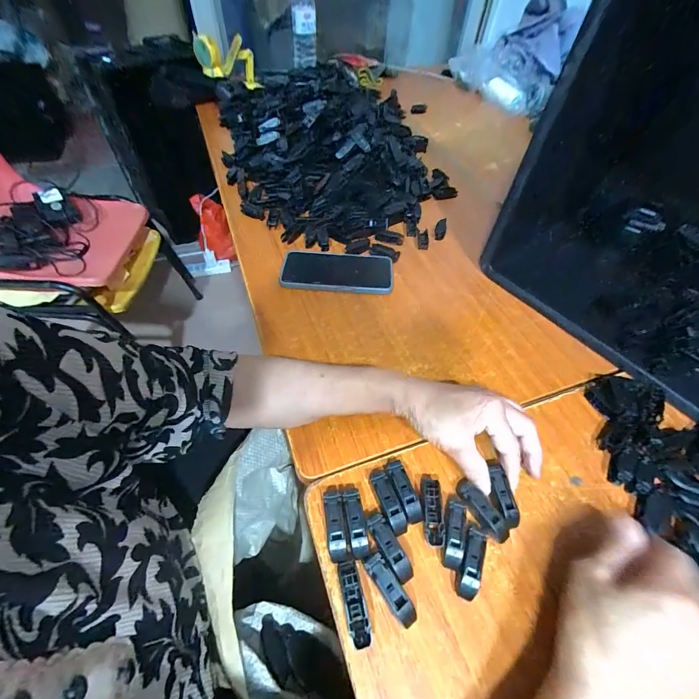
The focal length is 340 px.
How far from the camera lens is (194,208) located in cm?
136.5

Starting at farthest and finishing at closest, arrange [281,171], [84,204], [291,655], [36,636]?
[84,204] → [281,171] → [291,655] → [36,636]

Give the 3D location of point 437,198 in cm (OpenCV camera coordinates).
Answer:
(17.4, -30.0, 67.7)

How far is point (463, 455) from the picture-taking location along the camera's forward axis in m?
0.319

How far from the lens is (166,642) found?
9.60 inches

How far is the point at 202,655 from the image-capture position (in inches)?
10.99

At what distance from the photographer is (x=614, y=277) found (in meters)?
0.598

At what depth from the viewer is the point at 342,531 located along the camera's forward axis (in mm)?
299

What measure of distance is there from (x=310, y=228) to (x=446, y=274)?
0.237 meters

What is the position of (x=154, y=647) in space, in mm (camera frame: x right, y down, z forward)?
(-134, 205, 235)

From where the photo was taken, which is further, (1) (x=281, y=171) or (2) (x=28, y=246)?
(2) (x=28, y=246)

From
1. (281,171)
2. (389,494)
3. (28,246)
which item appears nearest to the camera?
(389,494)

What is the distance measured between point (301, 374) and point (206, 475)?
19.5 centimetres

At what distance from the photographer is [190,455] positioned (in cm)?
41.5

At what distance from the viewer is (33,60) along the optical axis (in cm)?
181.9

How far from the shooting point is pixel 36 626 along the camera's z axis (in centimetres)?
17.3

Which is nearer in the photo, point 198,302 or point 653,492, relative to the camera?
point 653,492

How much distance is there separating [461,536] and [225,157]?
783 millimetres

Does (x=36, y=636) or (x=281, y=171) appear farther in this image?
(x=281, y=171)

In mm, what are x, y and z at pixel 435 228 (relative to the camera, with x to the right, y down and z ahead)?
(149, -210, 591)

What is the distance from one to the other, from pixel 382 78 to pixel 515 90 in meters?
0.401

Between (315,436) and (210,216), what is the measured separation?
4.004 ft

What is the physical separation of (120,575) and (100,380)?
129 millimetres
